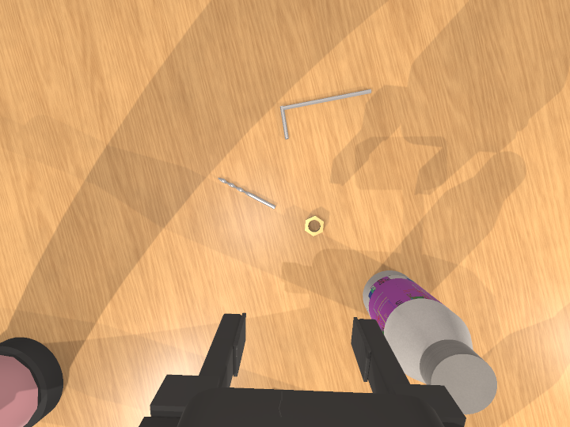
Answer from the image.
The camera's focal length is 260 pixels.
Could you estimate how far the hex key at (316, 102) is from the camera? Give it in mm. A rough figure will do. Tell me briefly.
Maybe 232 millimeters.
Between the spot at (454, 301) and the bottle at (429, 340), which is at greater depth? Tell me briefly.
The spot at (454, 301) is the more distant one.
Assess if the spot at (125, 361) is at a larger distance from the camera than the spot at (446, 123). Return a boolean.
true
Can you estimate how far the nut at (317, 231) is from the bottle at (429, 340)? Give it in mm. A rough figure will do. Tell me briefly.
Looks like 116 millimeters.
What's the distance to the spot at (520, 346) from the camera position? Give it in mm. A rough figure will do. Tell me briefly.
That's 230 millimeters.
